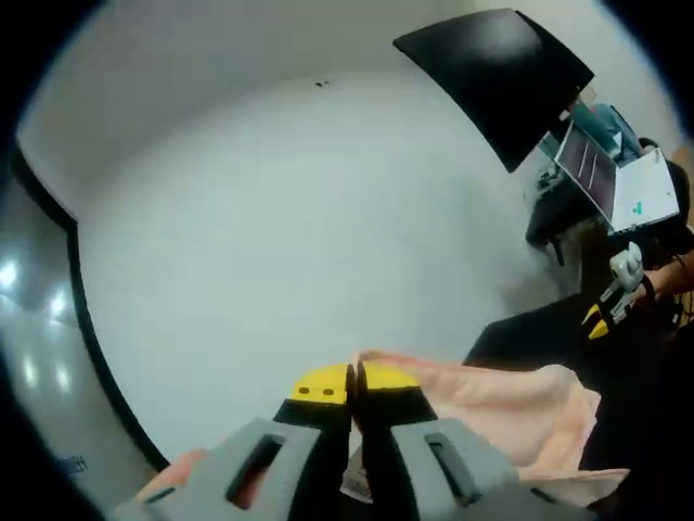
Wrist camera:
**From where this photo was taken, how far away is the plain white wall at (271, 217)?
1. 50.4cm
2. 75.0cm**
2.

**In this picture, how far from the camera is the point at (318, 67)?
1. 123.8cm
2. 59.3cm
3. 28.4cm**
1.

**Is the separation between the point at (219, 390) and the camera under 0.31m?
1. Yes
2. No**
2.

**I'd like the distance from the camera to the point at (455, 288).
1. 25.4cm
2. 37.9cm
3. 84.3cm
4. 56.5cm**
3.

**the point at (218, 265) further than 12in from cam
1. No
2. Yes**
2.

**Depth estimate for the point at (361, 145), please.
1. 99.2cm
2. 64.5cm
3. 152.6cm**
1.

